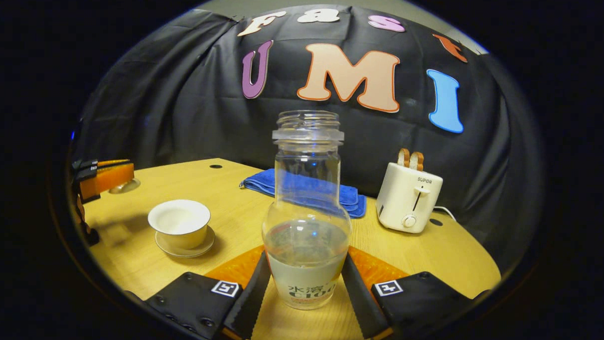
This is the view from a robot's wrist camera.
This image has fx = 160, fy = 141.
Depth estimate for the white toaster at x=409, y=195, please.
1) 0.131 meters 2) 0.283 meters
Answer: 2
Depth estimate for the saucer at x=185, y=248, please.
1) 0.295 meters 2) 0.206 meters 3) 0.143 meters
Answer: 3
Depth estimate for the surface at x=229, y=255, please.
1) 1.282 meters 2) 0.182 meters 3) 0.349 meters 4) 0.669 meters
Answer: 2
